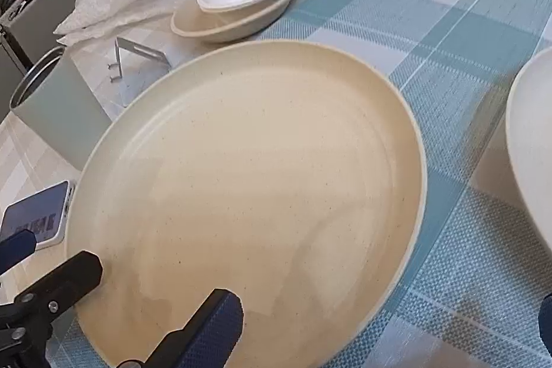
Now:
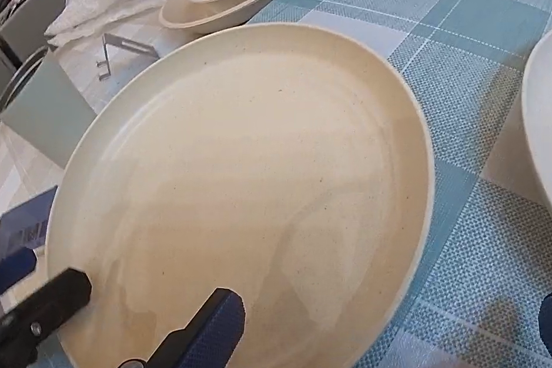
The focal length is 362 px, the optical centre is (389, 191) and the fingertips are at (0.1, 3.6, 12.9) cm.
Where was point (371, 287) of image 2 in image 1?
[369, 277]
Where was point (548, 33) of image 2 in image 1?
[536, 55]
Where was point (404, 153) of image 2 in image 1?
[401, 161]
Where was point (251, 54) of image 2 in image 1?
[263, 68]
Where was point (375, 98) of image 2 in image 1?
[377, 112]
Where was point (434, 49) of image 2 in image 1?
[431, 68]
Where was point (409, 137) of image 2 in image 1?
[406, 148]
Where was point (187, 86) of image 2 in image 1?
[204, 93]
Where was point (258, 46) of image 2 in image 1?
[271, 60]
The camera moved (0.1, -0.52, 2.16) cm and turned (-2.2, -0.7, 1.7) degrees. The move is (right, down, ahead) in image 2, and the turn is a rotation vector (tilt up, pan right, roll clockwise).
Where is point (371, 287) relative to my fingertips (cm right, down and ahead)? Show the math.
In image 1: (369, 277)
Lens distortion: small
Without the rotation = (369, 277) rotated by (2.2, 0.7, -1.7) degrees = (376, 263)
Parallax in y = 263 − 287 = -24 px
Pixels from centre = 263 − 191 = 72 px
Depth = (focal length × move down − pixels from centre × move ahead) / parallax = (362 × (-0.52) − 72 × 2.16) / (-24) = (-188.24 − 155.52) / (-24) = -343.76 / (-24) = 14.3 cm
Right of the camera = (x − centre x) × depth / focal length = (371 − 389) × 14.3 / 362 = -0.7 cm
Down from the camera = (y − centre y) × depth / focal length = (287 − 191) × 14.3 / 362 = 3.8 cm
From the fingertips = (right, down, depth) − fingertips = (-0.7, 3.8, 14.3) − (0.1, 3.6, 12.9) = (-0.8, 0.2, 1.4) cm
Is that point where the fingertips would close? maybe
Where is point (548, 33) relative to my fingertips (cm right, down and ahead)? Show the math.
In image 1: (536, 55)
Lens distortion: too large to triangulate
Estimated depth ≈ 17.3 cm
Right of the camera ≈ 8.9 cm
Down from the camera ≈ -8.8 cm
From the fingertips = (right, down, depth) − fingertips = (8.9, -8.8, 17.3) − (0.1, 3.6, 12.9) = (8.8, -12.4, 4.4) cm
Is that point where the fingertips would close? no
